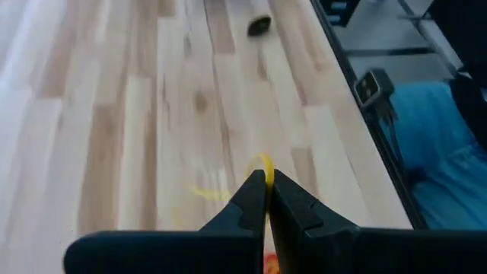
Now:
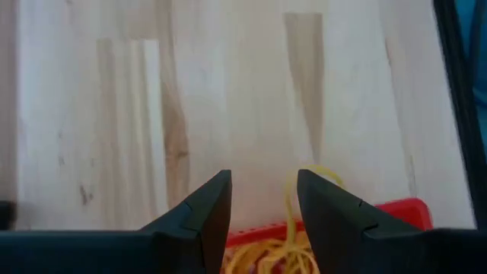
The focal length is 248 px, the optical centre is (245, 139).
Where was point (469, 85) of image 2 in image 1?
[403, 178]
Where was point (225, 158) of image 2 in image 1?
[268, 233]
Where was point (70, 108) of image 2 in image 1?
[182, 209]
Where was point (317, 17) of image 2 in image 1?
[308, 149]
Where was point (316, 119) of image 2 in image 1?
hidden
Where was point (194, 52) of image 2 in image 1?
[245, 174]
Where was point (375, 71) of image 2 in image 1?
[346, 175]
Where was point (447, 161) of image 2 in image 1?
[401, 226]
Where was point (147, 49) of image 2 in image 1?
[220, 174]
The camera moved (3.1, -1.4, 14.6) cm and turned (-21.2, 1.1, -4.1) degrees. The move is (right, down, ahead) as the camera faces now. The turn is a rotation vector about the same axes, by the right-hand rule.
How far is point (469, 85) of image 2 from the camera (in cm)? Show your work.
In image 1: (403, 178)
Lens distortion: small
Without the rotation = (403, 178) rotated by (21.2, -1.1, 4.1) degrees = (397, 96)
Parallax in x = 397 − 469 = -72 px
Pixels from centre = 397 − 245 = 152 px
Depth = (focal length × move right − pixels from centre × move ahead) ÷ parallax = (248 × 3.1 − 152 × 14.6) ÷ (-72) = (768.8 − 2219.2) ÷ (-72) = -1450.4 ÷ (-72) = 20.1 cm
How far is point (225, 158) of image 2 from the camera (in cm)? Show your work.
In image 1: (268, 233)
Lens distortion: small
Without the rotation = (268, 233) rotated by (21.2, -1.1, 4.1) degrees = (259, 138)
Parallax in x = 259 − 225 = 34 px
Pixels from centre = 259 − 245 = 14 px
Depth = (focal length × move right − pixels from centre × move ahead) ÷ parallax = (248 × 3.1 − 14 × 14.6) ÷ 34 = (768.8 − 204.4) ÷ 34 = 564.4 ÷ 34 = 16.6 cm
